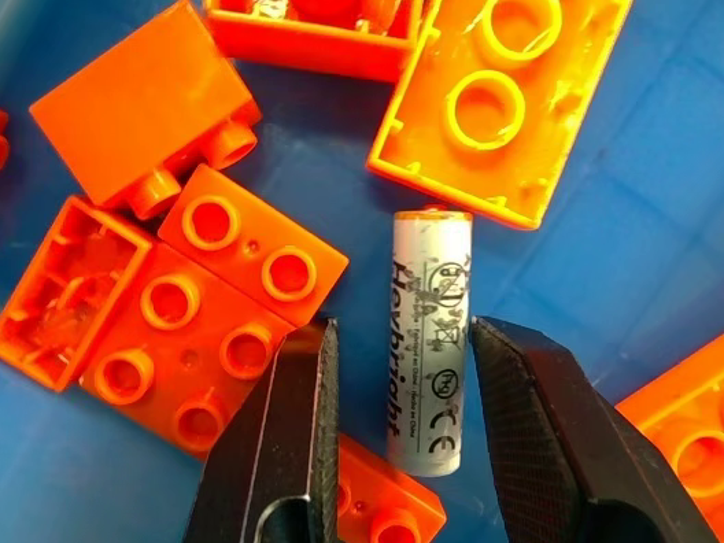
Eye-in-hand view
<question>Measure longest side of the silver battery. Answer in a sentence.</question>
<answer>It measures roughly 5.0cm.</answer>
<question>What is the Euclidean distance between the blue bin and the silver battery? Answer in a sentence.</question>
<answer>I get 5.3cm.</answer>
<question>How broad is the silver battery? Answer in a sentence.</question>
<answer>It measures about 1.3cm.</answer>
